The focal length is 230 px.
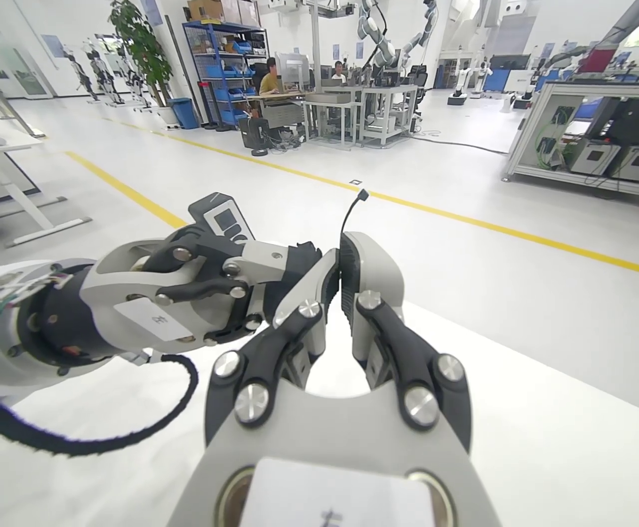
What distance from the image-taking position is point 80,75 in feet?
18.243

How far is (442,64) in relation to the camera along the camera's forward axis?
6654mm

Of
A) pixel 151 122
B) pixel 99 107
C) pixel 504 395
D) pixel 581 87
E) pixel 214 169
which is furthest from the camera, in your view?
pixel 99 107

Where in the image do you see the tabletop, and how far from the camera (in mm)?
(500,399), 321 mm

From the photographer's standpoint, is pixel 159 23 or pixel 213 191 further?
pixel 159 23

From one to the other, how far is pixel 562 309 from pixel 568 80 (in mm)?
2256

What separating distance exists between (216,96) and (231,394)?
19.440 feet

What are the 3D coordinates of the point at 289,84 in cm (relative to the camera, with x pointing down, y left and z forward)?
(-266.4, 81.5, 364.9)

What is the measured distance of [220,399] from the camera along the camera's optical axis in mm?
64

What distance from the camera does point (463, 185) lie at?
2518mm

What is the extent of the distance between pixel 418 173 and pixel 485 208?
3.198 feet

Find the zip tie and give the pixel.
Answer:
(362, 196)

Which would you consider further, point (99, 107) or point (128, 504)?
point (99, 107)

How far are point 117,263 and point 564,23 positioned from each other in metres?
9.172

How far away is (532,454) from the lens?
0.274 meters

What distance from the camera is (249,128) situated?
3405mm

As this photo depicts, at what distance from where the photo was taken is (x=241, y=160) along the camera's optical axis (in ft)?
10.551

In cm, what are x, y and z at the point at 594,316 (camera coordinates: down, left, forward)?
(37.2, -136.5, 118.3)

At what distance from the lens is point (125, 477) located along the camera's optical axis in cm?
25.5
